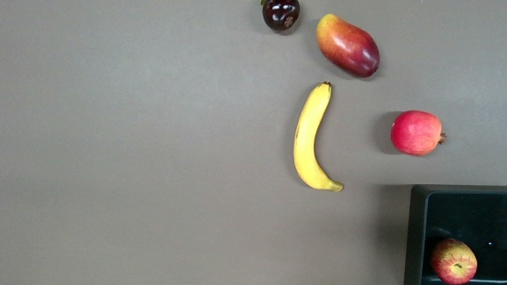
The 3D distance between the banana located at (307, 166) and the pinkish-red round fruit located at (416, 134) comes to 18.3 centimeters.
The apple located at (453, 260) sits 56.7 centimeters from the camera.
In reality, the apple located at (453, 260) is 7.0 centimeters wide.
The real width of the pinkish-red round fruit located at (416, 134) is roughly 9.1 centimeters.
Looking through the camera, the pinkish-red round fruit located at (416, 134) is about 53.6 centimeters away.
